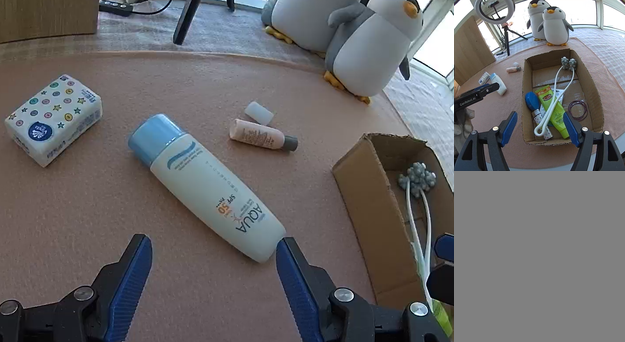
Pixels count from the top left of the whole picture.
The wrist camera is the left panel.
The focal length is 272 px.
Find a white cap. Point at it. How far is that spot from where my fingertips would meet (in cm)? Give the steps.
Where the fingertips would meet: at (213, 239), depth ≈ 13.1 cm
White cap: at (258, 112), depth ≈ 29.0 cm
Ahead = object depth - fingertip depth = 29.0 - 13.1 = 15.9 cm
Right of the fingertips ≈ 5.0 cm
Down from the fingertips ≈ -9.5 cm
Total distance = sqrt(ahead^2 + right^2 + down^2) = sqrt(15.9^2 + 5.0^2 + (-9.5)^2) = 19.2 cm
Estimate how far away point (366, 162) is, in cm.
24.0
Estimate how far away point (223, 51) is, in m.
0.363
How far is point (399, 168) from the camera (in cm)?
33.5
